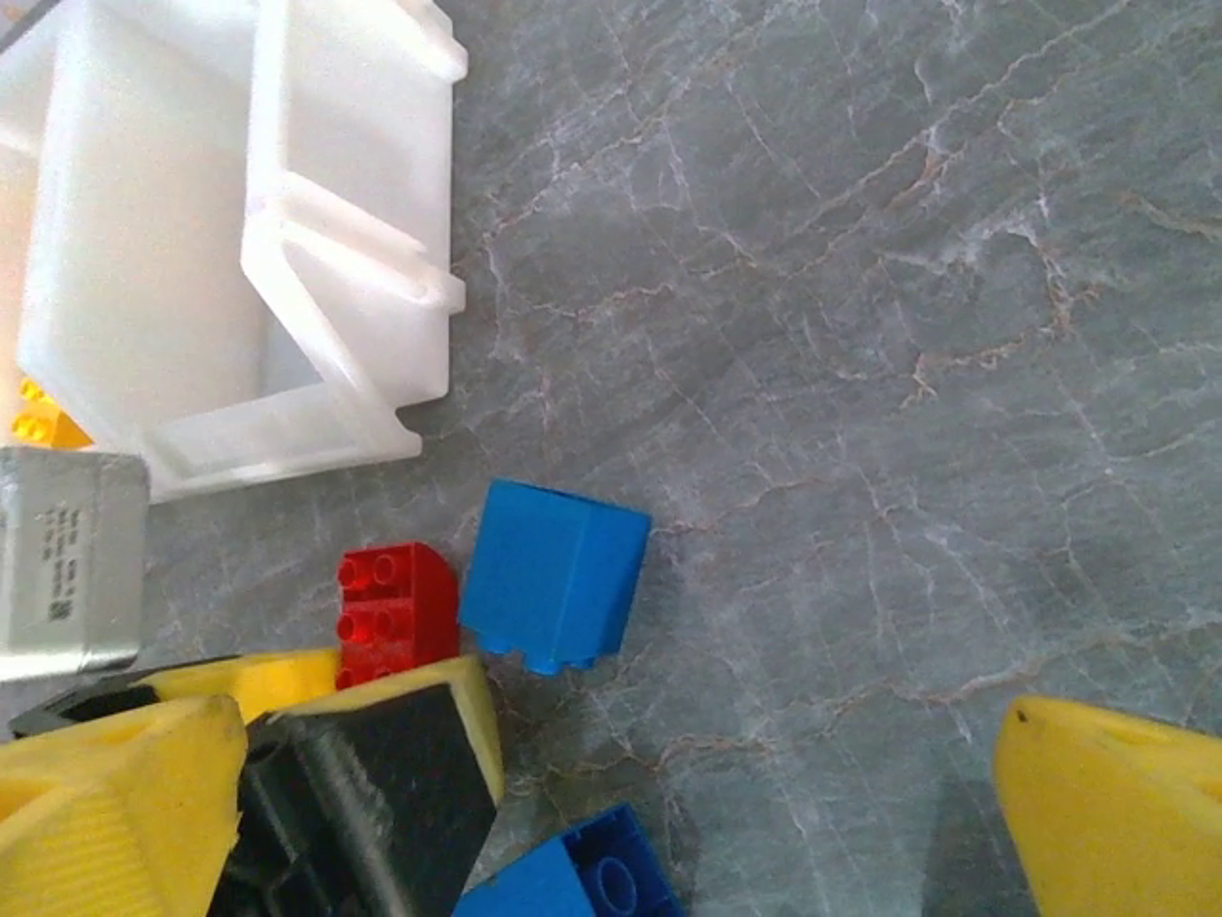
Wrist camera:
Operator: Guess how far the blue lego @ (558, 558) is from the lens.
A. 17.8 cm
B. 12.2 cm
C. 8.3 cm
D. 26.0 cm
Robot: A
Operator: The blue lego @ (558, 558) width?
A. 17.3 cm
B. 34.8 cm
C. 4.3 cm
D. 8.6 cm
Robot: C
